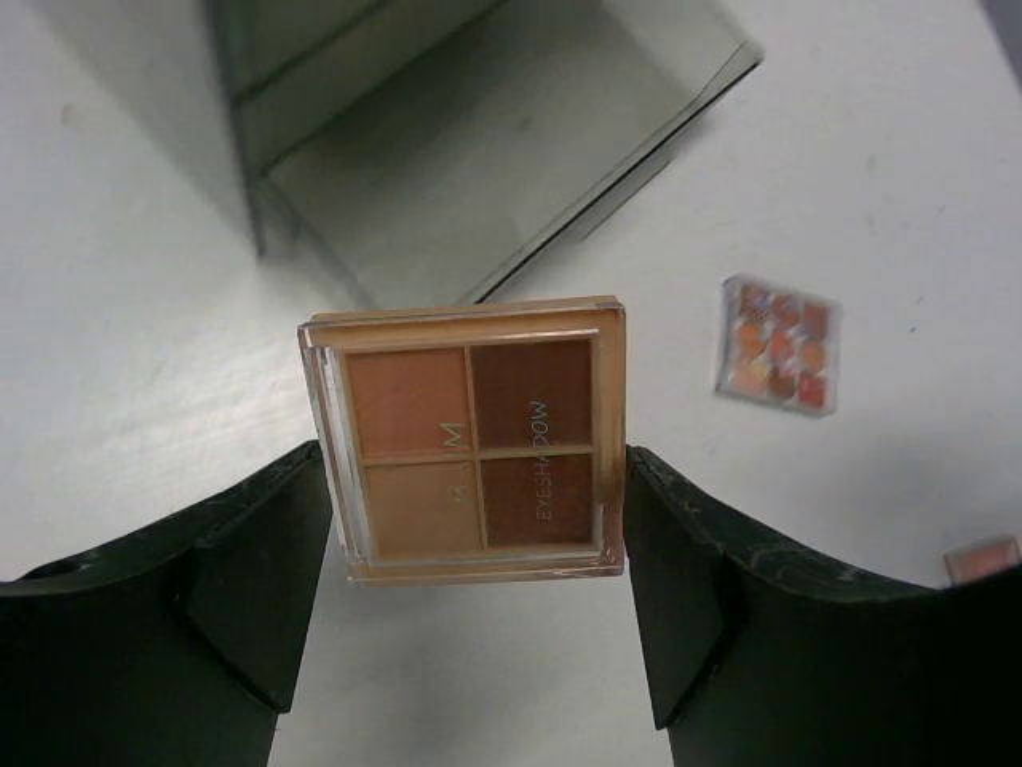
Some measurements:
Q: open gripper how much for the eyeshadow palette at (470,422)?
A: Around 6.6 cm
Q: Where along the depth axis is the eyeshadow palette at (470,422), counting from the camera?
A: Around 13.3 cm
